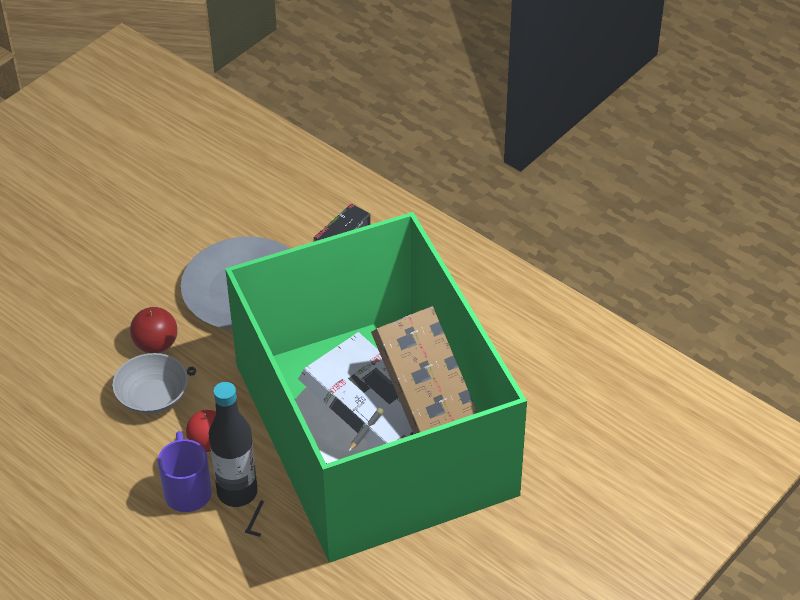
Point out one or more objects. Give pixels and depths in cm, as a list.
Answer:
- bowl (150, 383): 273.9 cm
- pencil (366, 428): 255.6 cm

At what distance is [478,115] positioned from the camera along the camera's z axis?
170.55 inches

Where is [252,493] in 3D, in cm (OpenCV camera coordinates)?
(-21.5, 28.2, 258.3)

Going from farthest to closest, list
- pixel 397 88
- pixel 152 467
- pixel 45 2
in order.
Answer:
pixel 397 88 → pixel 45 2 → pixel 152 467

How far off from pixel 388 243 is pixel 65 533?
2.113ft

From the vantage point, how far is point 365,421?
8.409 ft

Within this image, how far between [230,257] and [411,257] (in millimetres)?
343

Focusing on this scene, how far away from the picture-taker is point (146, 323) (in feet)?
8.99

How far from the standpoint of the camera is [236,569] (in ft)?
8.24

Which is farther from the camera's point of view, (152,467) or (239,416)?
(152,467)

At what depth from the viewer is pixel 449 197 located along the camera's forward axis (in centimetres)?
414.0

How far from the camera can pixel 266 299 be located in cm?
267.8

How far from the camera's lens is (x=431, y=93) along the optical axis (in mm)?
4388

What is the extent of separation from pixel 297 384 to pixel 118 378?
274 mm

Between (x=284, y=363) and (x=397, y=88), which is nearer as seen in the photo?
(x=284, y=363)

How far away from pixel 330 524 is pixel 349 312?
0.43 m

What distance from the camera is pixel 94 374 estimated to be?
2.76m

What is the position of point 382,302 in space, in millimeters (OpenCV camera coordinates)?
(-28, 4, 2791)
